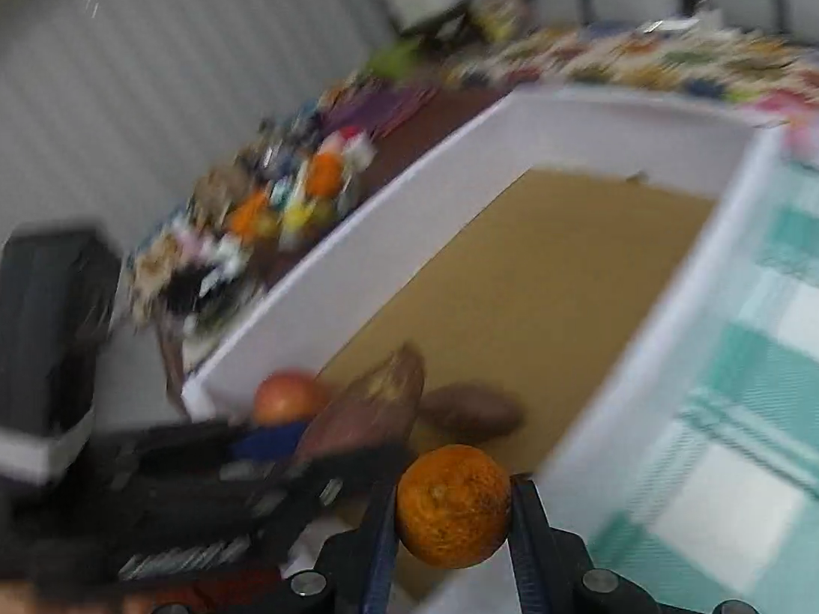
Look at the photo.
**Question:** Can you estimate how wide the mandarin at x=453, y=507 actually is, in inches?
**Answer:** 1.1 in

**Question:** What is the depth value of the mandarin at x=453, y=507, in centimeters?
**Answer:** 10.7 cm

